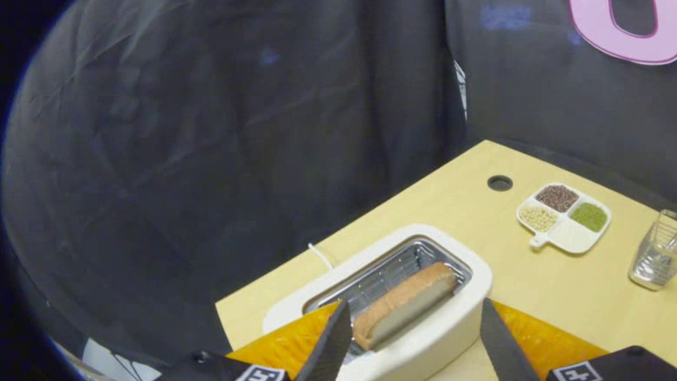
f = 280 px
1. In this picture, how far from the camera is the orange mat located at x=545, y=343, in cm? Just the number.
7.2
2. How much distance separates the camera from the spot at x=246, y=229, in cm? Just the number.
77.0
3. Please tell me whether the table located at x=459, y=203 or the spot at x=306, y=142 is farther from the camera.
spot at x=306, y=142
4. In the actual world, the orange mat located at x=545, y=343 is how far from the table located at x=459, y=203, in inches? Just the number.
19.2
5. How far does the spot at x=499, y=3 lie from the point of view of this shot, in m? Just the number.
0.481
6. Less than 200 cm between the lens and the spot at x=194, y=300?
yes
